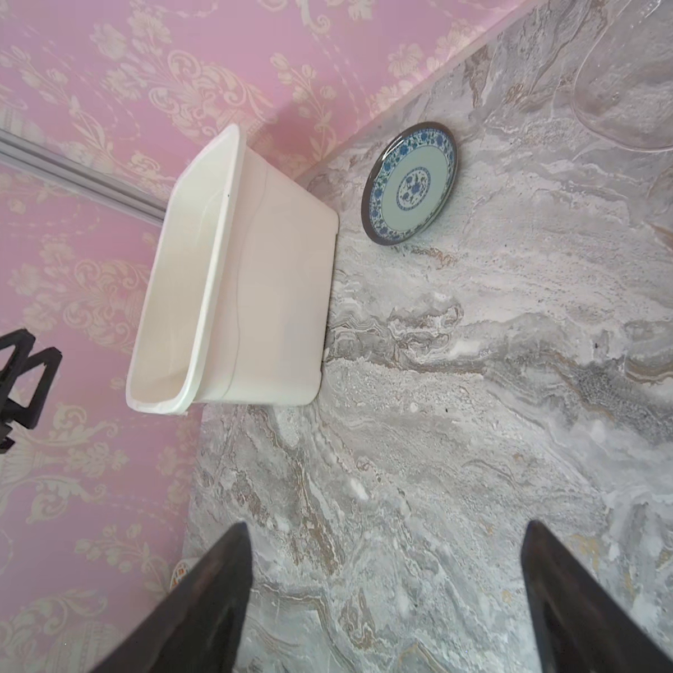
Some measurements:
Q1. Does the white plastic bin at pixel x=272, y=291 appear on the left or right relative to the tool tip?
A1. left

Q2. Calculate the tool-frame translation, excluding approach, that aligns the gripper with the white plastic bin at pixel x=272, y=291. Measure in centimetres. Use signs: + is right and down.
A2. (-13.7, 8.1)

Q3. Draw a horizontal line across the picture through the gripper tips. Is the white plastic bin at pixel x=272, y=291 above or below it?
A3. above

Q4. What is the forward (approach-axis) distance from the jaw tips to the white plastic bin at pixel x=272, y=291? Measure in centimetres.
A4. 37.4

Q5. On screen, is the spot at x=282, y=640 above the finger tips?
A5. no

